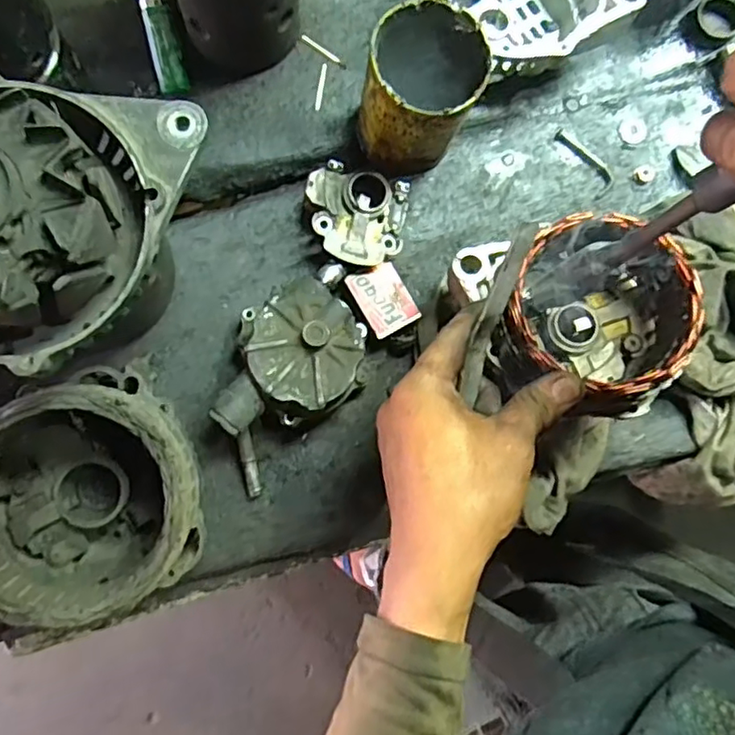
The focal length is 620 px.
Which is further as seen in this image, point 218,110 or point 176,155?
point 218,110

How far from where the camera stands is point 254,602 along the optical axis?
126.8 centimetres

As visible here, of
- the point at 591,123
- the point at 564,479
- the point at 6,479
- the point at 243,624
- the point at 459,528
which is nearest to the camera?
the point at 459,528

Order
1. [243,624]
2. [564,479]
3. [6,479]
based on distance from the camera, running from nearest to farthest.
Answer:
[6,479], [564,479], [243,624]

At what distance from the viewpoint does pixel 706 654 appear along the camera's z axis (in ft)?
1.10

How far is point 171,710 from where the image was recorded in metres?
1.25

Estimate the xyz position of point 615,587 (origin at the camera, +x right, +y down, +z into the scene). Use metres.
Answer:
(0.183, 0.162, 0.476)

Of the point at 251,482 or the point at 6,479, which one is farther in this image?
the point at 251,482

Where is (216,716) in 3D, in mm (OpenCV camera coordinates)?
(-291, 669, 1239)

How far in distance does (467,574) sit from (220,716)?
1.14 m

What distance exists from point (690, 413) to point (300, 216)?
1.086 ft

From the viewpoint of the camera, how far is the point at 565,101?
49.3 cm

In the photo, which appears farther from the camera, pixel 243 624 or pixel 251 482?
pixel 243 624

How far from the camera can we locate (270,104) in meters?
0.48

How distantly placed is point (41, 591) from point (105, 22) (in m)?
0.41

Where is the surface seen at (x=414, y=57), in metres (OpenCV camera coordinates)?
(0.029, -0.193, 0.376)

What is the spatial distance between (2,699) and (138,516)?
1.15 meters

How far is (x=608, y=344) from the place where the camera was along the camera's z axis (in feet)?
1.41

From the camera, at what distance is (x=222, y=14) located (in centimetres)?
41.0

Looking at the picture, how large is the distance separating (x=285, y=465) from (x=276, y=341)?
101mm

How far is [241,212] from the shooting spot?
47.6 cm

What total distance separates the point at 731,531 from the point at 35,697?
57.20 inches

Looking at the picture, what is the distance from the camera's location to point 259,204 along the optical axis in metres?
0.48
